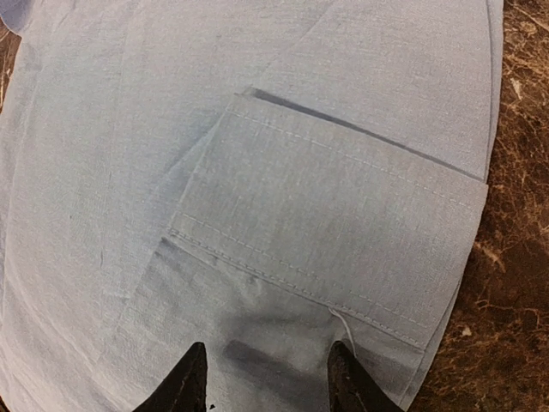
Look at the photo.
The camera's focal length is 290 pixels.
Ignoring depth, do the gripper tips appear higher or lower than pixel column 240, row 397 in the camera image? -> Higher
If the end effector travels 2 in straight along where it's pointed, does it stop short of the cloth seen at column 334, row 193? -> No
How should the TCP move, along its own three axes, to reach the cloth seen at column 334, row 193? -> Right by 0.9 in, up by 2.0 in and forward by 1.0 in
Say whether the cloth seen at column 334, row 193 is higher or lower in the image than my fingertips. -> Higher
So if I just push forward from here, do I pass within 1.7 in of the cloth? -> No
